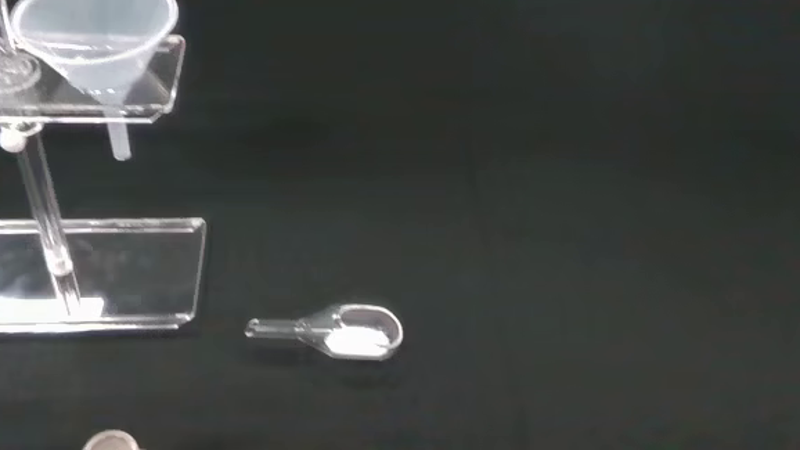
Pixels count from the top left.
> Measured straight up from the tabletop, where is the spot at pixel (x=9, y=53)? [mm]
It's 193 mm up.
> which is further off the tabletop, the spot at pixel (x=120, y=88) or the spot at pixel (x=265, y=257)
The spot at pixel (x=120, y=88) is higher.
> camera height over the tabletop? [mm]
It's 487 mm up.
